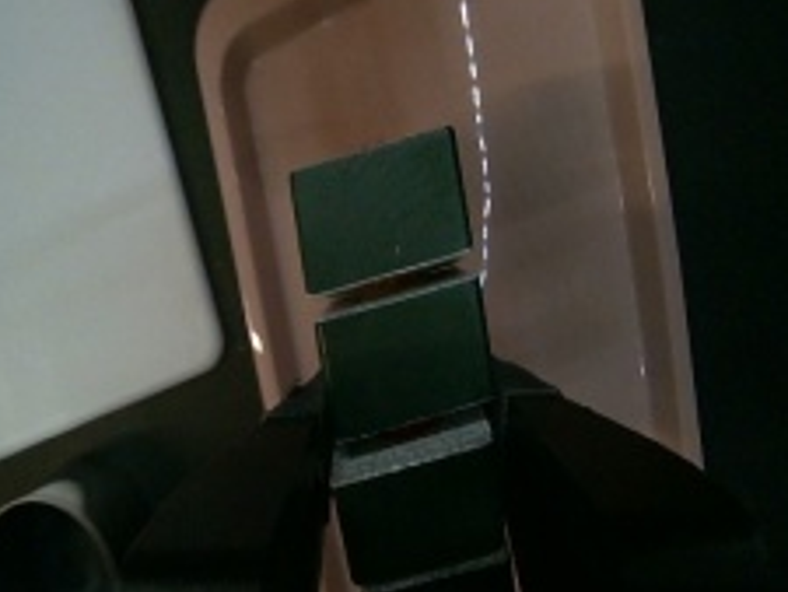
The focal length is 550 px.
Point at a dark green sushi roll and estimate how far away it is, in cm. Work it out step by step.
Pixel: (386, 225)
Edge pixels: (298, 235), (460, 190)
Size in the image = √((460 - 298)² + (235 - 190)²) = 168 px
True size ≈ 3.1 cm
Depth = focal length · true size / size in the image = 550 · 3.1 / 168 = 10.1 cm
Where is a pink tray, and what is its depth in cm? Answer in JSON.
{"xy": [562, 92], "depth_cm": 19.5}
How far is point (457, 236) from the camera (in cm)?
10.3
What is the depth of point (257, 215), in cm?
20.2
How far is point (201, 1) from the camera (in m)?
0.20
